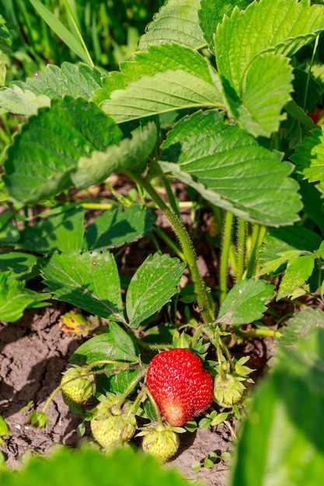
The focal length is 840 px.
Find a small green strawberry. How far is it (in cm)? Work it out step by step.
Pixel: (113, 421)
Edge pixels: (109, 446), (114, 394)
Size in pixels = √((114 − 109)² + (446 − 394)²) = 52 px
True size ≈ 2.8 cm
Depth = focal length × true size / size in pixels = 840 × 2.8 / 52 = 45.2 cm
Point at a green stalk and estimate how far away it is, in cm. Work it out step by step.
Pixel: (184, 246)
Edge pixels: (136, 175), (214, 319)
Size in pixels = √((214 − 136)² + (319 − 175)²) = 164 px
True size ≈ 9.2 cm
Depth = focal length × true size / size in pixels = 840 × 9.2 / 164 = 47.1 cm
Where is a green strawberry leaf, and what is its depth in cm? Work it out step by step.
Pixel: (231, 170)
Edge pixels: (171, 131), (298, 210)
Size in pixels = √((298 − 171)² + (210 − 131)²) = 150 px
True size ≈ 7.5 cm
Depth = focal length × true size / size in pixels = 840 × 7.5 / 150 = 42.0 cm
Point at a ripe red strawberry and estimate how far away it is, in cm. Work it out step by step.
Pixel: (179, 385)
Edge pixels: (167, 351), (191, 418)
Size in pixels = √((191 − 167)² + (418 − 351)²) = 71 px
True size ≈ 3.8 cm
Depth = focal length × true size / size in pixels = 840 × 3.8 / 71 = 45.0 cm
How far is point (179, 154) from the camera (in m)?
0.44
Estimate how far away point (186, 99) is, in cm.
43.1
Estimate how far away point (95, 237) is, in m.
0.56
